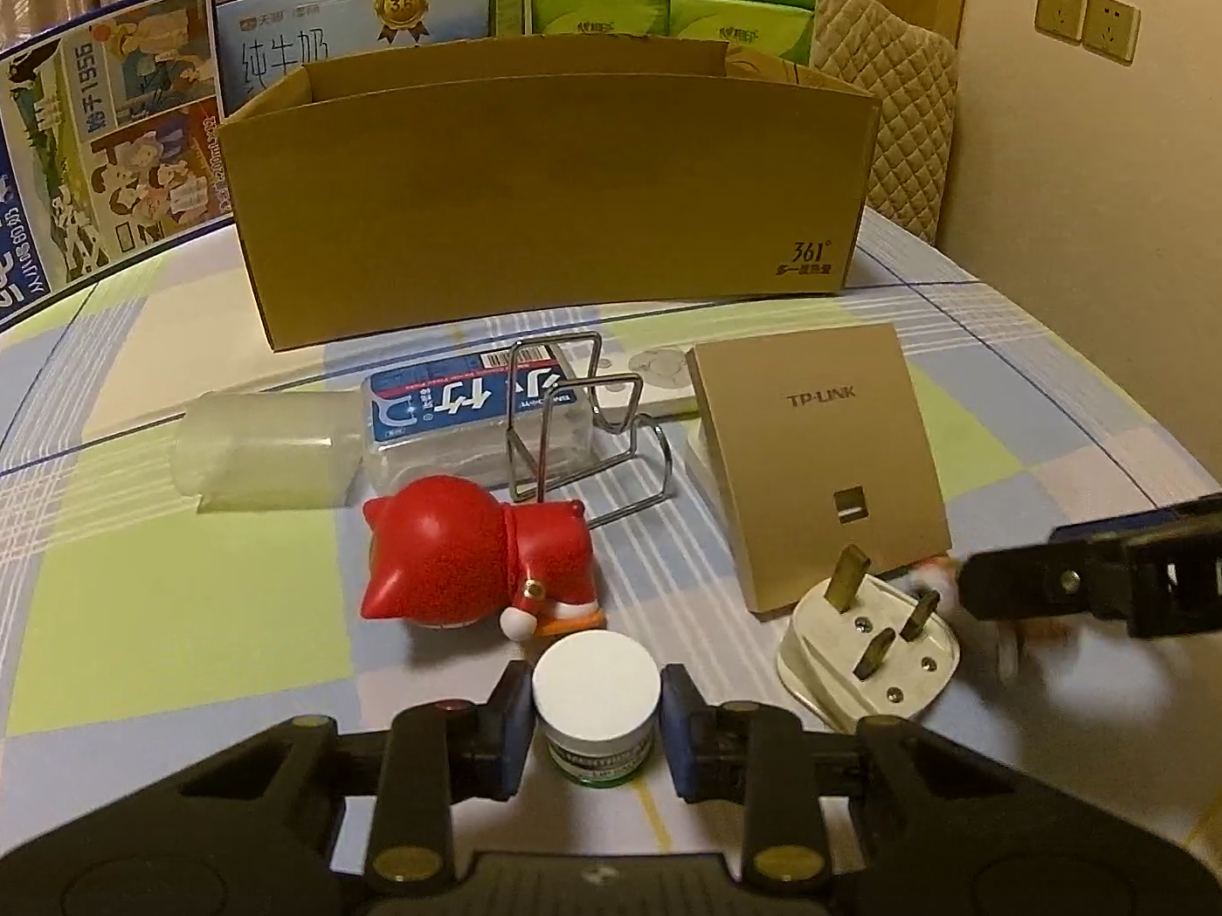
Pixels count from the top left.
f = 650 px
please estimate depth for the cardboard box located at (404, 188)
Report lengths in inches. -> 10.2 inches
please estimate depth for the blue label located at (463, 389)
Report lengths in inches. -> 9.2 inches
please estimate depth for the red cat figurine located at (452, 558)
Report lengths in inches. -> 6.7 inches
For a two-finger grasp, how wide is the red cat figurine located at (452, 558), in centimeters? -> 3.5 centimeters
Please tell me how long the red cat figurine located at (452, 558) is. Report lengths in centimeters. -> 6.4 centimeters
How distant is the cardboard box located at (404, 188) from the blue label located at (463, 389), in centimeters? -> 11.3 centimeters
